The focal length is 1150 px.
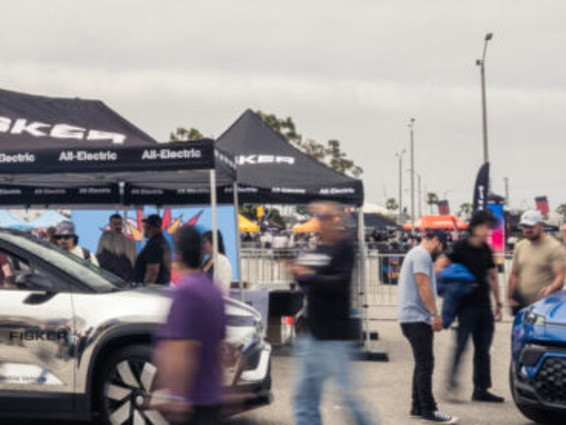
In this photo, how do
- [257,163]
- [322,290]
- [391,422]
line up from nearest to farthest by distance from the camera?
[322,290] < [391,422] < [257,163]

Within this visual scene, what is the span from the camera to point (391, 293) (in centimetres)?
2086

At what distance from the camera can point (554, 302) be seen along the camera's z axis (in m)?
9.53

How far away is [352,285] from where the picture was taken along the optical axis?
7259 millimetres

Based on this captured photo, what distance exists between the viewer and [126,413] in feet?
27.0

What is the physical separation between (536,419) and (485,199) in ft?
59.3

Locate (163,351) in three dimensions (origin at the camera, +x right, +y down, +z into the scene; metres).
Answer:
(-0.54, 0.63, 5.15)

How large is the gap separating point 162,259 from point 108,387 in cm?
515

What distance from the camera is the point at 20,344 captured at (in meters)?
8.15

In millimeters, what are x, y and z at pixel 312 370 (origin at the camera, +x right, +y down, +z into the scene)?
(178, 977, 7156)

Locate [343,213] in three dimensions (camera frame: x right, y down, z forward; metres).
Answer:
(0.37, 0.01, 7.47)

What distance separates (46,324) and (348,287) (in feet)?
7.70

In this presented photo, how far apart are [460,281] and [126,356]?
3889 mm

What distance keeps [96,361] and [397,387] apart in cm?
490

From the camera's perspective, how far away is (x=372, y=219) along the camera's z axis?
5956 cm

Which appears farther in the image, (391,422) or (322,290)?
(391,422)

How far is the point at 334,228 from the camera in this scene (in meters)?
7.26

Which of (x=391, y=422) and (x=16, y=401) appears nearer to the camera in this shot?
(x=16, y=401)

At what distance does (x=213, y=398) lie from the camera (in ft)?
16.9

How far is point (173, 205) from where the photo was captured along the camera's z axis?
1878 cm

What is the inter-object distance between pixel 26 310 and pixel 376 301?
1253cm

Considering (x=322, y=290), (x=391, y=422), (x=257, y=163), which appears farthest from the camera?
(x=257, y=163)

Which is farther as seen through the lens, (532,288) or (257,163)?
(257,163)
